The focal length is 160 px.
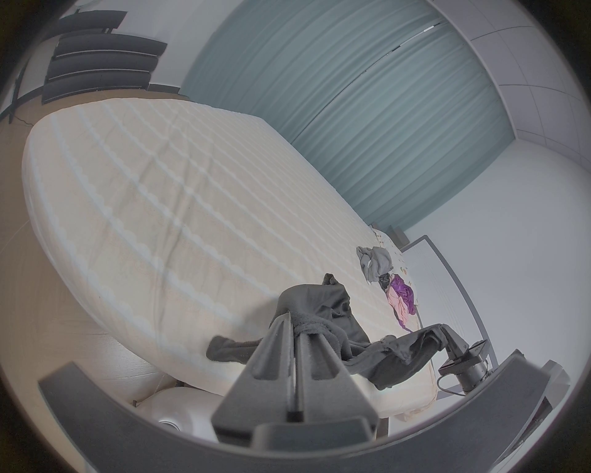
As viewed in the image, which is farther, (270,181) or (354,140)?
(354,140)

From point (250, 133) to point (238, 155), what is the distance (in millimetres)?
358

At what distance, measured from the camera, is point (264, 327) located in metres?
0.234

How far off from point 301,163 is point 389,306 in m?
1.022

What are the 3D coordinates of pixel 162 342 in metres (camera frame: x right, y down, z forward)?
(-0.155, 0.125, 0.131)

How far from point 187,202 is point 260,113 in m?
1.649

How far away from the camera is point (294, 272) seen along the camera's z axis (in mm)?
364

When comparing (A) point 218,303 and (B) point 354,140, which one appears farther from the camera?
(B) point 354,140

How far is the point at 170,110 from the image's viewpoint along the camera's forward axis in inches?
14.08

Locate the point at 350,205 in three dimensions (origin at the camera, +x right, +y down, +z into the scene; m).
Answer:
(0.637, -0.353, 1.759)

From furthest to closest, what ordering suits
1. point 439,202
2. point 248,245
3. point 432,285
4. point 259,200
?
1. point 439,202
2. point 432,285
3. point 259,200
4. point 248,245

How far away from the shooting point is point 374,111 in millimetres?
1176

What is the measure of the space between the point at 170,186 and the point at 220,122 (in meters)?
0.514

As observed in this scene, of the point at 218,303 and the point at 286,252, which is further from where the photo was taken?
the point at 286,252

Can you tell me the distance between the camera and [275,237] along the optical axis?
386 mm

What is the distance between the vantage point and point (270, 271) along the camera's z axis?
1.029 feet

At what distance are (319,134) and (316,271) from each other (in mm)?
1488

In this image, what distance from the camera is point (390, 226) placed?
1819 mm

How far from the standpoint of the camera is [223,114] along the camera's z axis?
64.0 cm

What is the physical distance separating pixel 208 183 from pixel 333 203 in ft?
2.693

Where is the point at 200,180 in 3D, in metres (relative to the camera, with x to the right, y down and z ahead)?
(-0.208, -0.122, 0.308)

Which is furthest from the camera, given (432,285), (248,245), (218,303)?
(432,285)

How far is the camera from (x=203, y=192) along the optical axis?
0.987 ft
